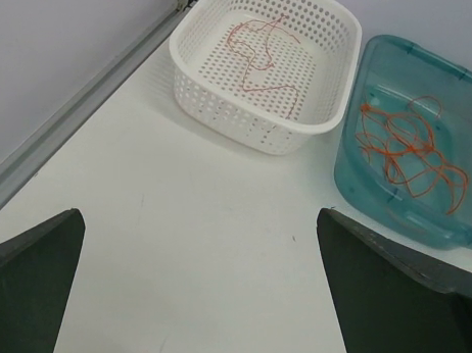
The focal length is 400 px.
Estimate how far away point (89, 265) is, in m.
0.396
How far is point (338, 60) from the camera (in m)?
0.650
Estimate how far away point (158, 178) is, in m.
0.478
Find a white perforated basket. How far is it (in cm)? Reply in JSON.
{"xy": [245, 108], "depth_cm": 45.7}
